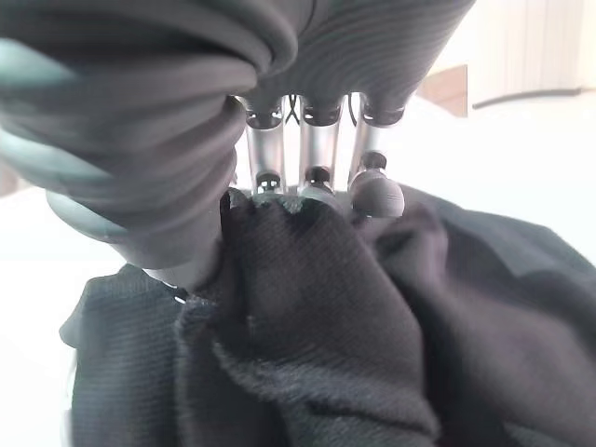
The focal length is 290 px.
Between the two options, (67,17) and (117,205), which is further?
(117,205)

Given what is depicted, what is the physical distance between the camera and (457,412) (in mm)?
86

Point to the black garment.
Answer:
(326, 318)

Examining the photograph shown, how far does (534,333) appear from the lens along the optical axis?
10.8 cm

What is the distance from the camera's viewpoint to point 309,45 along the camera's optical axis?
7.4 centimetres

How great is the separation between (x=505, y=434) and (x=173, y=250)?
107 mm

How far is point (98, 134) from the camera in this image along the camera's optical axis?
49mm

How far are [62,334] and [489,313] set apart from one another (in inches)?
6.11

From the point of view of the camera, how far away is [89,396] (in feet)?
0.281

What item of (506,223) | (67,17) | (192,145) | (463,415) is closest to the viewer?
(67,17)

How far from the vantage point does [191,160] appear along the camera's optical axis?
0.206ft

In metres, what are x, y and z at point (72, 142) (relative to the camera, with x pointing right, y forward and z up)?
(-0.036, 0.049, 0.016)

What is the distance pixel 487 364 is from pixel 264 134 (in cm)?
11.4

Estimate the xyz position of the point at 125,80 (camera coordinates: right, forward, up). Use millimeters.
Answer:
(-24, 45, 24)

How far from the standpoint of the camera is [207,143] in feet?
0.209

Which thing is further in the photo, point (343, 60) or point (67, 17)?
point (343, 60)

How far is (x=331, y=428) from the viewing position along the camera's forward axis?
2.79 inches

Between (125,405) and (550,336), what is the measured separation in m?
0.148
